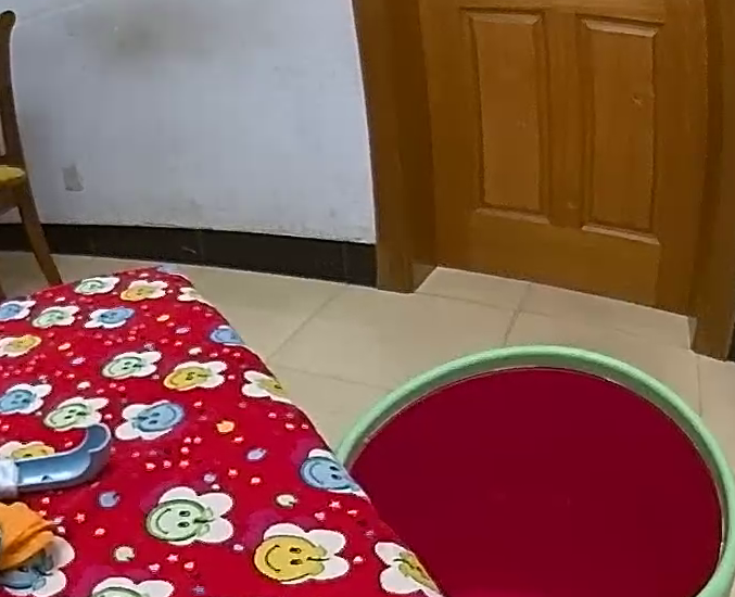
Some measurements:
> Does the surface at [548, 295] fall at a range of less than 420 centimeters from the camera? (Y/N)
Y
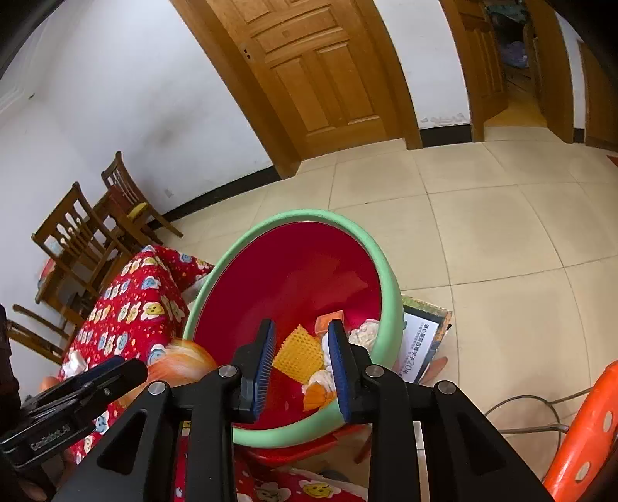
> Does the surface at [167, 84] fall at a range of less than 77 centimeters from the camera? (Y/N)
N
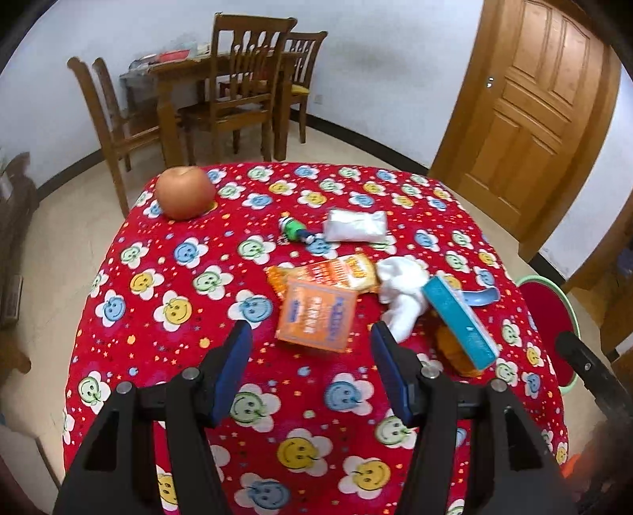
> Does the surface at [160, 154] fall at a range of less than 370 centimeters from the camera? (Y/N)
Y
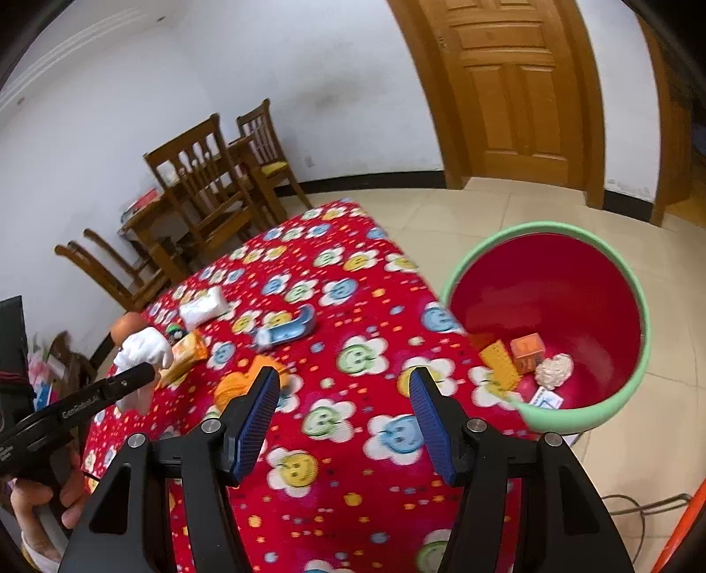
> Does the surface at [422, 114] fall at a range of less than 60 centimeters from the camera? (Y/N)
N
